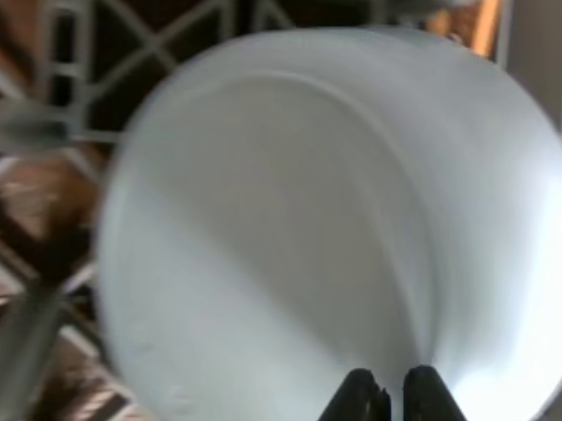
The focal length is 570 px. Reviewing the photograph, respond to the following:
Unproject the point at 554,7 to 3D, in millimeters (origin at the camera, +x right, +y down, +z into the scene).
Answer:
(92, -69, 179)

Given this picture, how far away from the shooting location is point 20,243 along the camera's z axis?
0.192 m

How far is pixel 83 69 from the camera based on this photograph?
0.174 meters

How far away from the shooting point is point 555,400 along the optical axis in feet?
0.580

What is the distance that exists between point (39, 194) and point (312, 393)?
115 millimetres

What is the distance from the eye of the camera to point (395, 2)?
0.613 feet

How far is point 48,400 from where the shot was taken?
19.7 cm

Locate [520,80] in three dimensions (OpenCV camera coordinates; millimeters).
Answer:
(87, -48, 197)

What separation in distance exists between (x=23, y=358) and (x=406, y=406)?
0.291ft

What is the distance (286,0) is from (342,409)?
146mm

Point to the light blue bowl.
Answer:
(344, 231)

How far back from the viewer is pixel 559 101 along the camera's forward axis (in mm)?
177

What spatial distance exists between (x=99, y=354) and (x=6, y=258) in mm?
41

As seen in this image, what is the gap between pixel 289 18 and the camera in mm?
188

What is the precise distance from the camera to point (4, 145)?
0.578 ft
